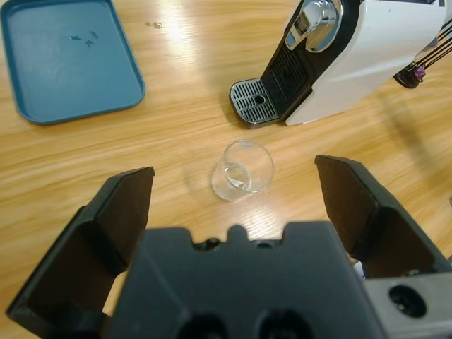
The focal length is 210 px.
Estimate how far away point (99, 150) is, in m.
0.296
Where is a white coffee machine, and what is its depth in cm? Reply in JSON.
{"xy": [341, 47], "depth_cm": 23.5}
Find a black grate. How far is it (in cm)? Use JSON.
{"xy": [289, 73], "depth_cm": 31.6}
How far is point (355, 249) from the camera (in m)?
0.084
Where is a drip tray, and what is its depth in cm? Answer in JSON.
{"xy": [250, 100], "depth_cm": 36.1}
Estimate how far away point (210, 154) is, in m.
0.343
